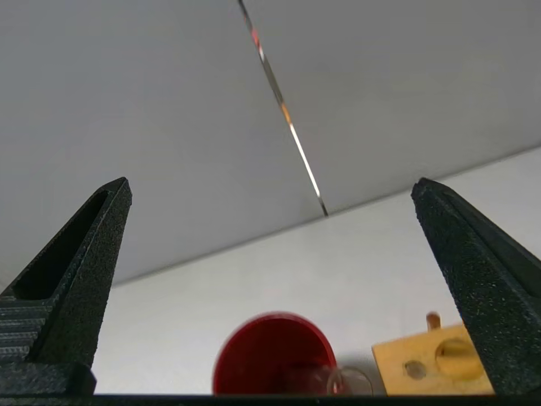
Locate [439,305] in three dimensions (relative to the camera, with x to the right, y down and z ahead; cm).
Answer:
(13.9, 8.5, 31.2)

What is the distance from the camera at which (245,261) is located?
420 mm

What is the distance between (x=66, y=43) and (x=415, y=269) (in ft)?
1.131

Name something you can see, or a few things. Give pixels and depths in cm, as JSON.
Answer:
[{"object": "red cup", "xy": [274, 358], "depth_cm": 28.1}]

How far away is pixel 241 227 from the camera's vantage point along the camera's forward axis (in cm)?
41.7

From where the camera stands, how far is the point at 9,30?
244 millimetres

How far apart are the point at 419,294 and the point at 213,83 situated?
0.821ft

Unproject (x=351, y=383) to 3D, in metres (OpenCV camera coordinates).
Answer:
(0.063, 0.142, 0.291)

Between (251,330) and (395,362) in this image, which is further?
(251,330)

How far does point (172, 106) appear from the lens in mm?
303

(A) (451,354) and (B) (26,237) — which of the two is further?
(B) (26,237)

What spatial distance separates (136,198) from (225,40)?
7.32 inches

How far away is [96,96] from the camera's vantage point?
287mm

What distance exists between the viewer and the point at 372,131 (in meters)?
0.345

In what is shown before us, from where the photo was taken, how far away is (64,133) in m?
0.305

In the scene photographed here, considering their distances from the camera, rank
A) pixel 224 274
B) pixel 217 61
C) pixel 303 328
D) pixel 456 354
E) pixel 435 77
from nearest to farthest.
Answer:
pixel 456 354
pixel 303 328
pixel 217 61
pixel 435 77
pixel 224 274

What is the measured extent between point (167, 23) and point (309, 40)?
0.107 m

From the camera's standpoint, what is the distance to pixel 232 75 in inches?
11.43
